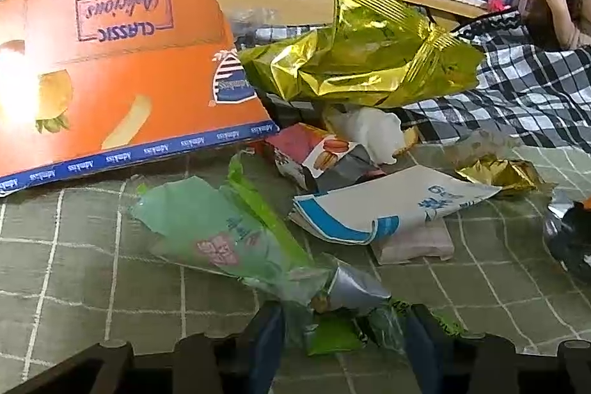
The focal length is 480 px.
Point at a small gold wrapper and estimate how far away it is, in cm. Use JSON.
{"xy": [499, 173], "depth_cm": 29.1}
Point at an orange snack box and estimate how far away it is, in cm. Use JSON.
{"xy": [109, 71], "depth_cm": 18.4}
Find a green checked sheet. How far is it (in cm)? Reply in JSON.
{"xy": [0, 256], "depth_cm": 16.4}
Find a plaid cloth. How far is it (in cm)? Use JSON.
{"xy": [543, 96], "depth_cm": 49.8}
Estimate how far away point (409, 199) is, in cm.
25.8
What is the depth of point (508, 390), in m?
0.075
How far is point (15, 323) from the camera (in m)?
0.143
